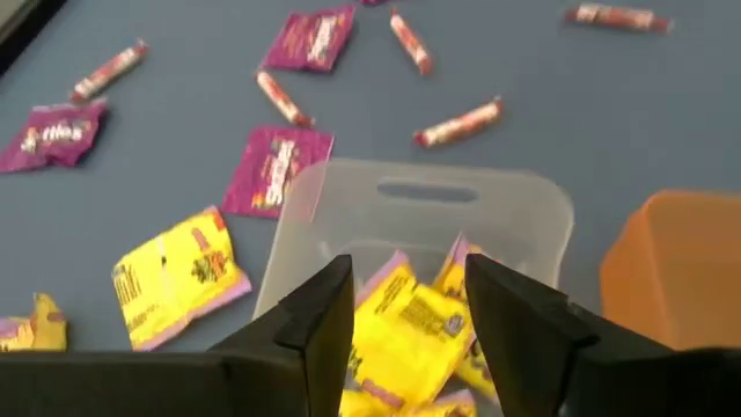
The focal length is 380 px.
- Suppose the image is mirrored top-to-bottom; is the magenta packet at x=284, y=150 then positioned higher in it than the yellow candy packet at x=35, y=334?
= no
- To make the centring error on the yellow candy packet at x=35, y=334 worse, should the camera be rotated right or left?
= right
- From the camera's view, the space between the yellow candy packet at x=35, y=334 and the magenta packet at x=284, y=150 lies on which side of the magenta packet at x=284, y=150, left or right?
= left
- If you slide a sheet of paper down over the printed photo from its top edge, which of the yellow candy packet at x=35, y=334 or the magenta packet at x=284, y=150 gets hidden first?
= the magenta packet
